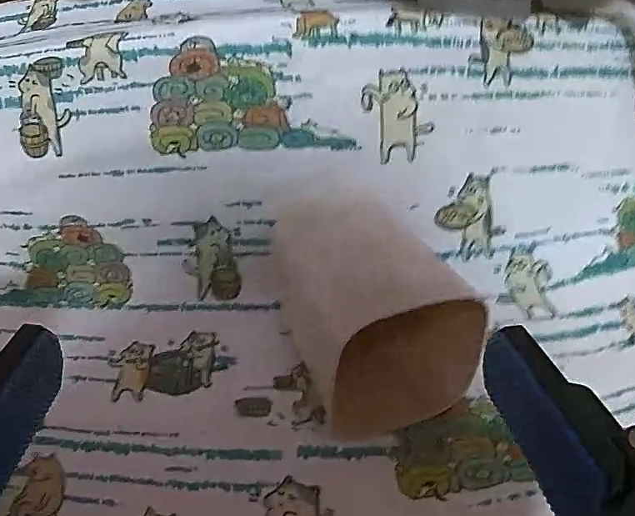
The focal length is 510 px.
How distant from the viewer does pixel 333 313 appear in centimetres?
19.5

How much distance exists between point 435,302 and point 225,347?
0.12m

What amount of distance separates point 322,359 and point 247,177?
12.0cm

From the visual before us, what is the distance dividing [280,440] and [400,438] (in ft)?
0.17

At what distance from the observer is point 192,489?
18.9 cm

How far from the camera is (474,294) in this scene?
194mm

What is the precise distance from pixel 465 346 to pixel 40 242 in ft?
0.82

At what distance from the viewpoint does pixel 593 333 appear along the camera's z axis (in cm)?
26.2

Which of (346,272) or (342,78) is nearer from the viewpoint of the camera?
(346,272)

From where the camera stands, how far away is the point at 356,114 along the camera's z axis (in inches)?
10.62

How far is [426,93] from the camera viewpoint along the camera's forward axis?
0.888 ft

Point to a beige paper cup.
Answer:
(377, 318)

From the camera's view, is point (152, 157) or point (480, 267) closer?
point (152, 157)

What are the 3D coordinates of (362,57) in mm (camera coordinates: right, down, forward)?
(25, -106, 257)

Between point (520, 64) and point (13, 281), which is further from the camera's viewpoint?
point (13, 281)

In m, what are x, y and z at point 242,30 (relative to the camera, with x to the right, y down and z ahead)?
(-0.038, -0.119, 0.247)

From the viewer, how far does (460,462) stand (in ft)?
0.66

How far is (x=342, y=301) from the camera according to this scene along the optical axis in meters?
0.20
